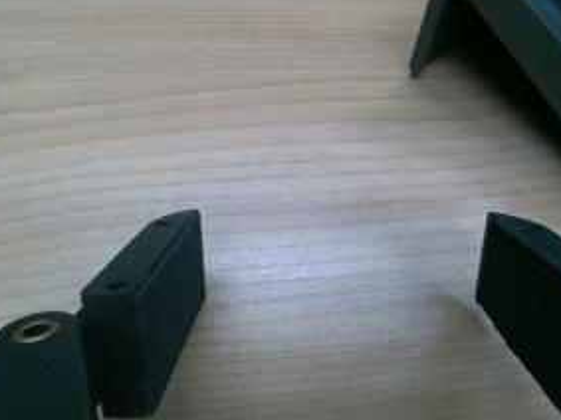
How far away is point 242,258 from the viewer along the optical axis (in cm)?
11.8

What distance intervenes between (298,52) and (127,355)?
4.84 inches

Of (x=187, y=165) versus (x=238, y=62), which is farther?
(x=238, y=62)

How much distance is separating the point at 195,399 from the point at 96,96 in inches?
3.97

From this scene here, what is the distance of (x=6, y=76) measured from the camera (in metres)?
0.148

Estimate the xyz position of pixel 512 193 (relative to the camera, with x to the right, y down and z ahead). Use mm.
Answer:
(71, -5, 128)

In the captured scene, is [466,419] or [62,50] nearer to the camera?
[466,419]

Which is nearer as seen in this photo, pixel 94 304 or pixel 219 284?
pixel 94 304

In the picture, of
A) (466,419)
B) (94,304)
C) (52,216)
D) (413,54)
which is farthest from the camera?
(413,54)

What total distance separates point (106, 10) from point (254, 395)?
0.480 feet

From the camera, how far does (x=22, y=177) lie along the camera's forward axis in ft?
0.424

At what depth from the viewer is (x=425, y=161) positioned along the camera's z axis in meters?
0.133

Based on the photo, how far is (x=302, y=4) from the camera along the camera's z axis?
168 mm

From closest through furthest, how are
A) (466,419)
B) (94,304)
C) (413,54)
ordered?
(94,304) < (466,419) < (413,54)

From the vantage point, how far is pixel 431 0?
133 mm

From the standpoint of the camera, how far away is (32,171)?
130mm

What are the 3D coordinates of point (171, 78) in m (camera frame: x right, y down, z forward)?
(-0.037, -0.045, 0.148)

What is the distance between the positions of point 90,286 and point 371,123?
103 millimetres

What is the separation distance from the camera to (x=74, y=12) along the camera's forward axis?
0.163 m

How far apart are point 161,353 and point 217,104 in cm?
9.2

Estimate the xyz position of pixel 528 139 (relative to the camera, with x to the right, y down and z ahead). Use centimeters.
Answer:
(8.2, -2.3, 13.9)

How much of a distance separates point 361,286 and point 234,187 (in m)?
0.047

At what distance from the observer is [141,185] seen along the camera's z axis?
0.128 metres
